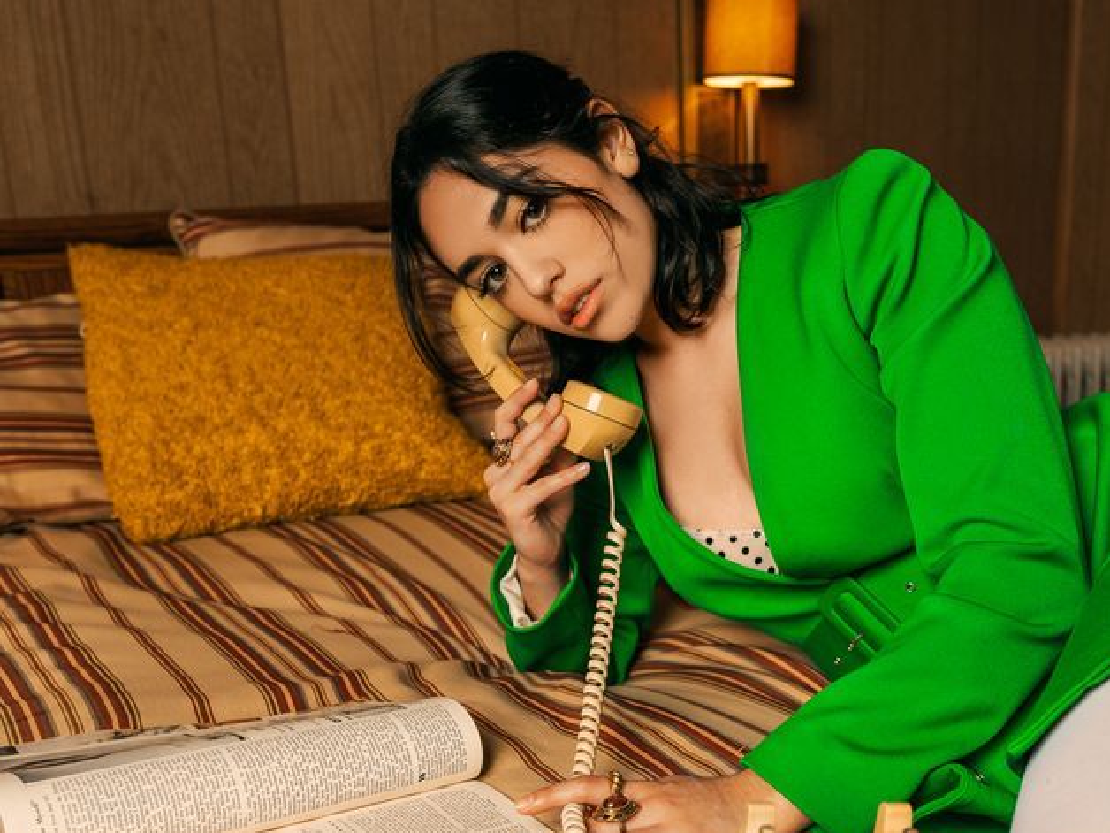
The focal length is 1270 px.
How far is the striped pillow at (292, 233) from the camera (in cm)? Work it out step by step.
Edge pixels: (170, 236), (387, 230)
Actual span: about 36.4 cm
Apparent span = sqrt((387 - 170)^2 + (236 - 230)^2) = 217 px
Depth = focal length * actual span / apparent span = 1270 * 36.4 / 217 = 213.0 cm
